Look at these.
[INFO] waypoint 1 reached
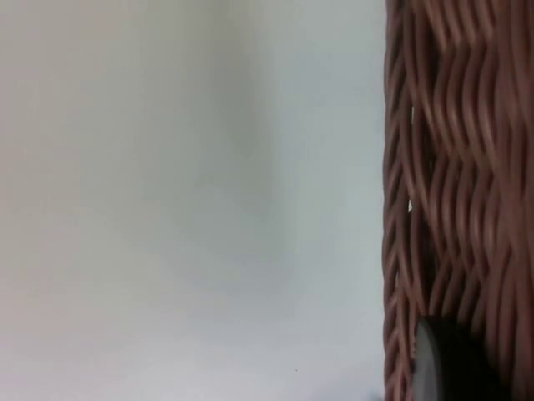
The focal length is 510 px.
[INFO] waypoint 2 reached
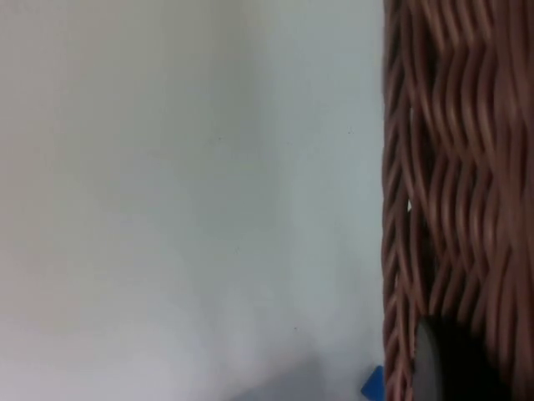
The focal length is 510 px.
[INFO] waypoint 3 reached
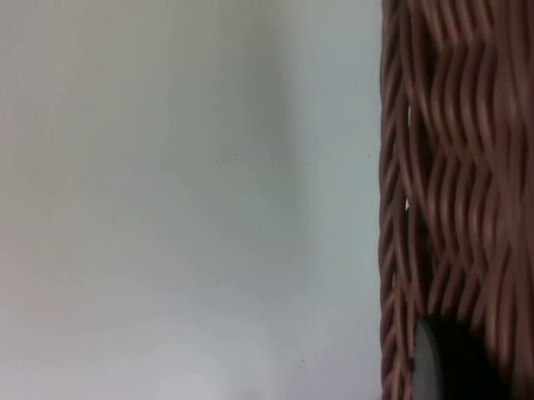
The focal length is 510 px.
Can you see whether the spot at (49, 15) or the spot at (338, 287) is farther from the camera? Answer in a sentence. The spot at (338, 287) is the more distant one.
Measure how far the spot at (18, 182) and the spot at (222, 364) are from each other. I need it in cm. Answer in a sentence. That's roughly 17.4 cm.
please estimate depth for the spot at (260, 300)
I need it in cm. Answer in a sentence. It's 36.3 cm away.
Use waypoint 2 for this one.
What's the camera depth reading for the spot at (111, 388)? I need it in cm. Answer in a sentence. The depth is 34.4 cm.
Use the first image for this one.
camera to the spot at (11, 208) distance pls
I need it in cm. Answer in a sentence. It's roughly 31.1 cm from the lens.
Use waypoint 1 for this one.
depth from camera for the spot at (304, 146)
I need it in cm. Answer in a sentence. I'd say 40.3 cm.
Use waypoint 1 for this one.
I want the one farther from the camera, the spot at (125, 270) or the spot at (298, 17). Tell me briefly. the spot at (298, 17)
